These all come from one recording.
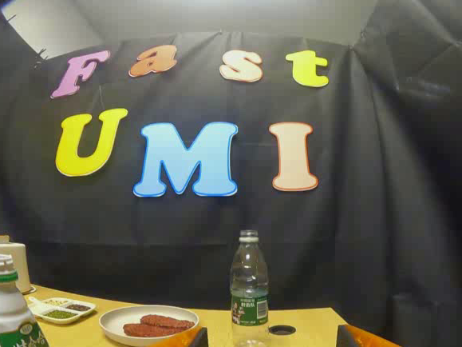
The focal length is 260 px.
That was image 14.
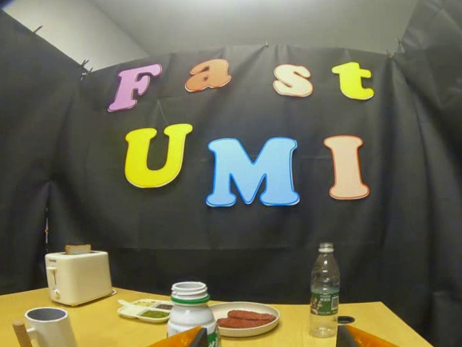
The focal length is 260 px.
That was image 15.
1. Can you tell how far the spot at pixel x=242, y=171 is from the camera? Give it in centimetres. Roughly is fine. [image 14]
89 centimeters.
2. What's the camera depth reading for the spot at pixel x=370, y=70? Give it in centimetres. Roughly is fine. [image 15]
Approximately 109 centimeters.
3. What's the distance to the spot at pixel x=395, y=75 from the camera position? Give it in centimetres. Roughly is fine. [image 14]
It's roughly 83 centimeters from the lens.
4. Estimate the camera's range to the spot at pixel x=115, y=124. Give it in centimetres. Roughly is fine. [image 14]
96 centimeters or so.
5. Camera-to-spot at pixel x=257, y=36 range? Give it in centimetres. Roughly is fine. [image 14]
Its depth is about 115 centimeters.
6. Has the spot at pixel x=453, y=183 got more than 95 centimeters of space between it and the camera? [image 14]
No
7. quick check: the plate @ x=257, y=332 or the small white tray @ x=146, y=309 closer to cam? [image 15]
The plate is closer.
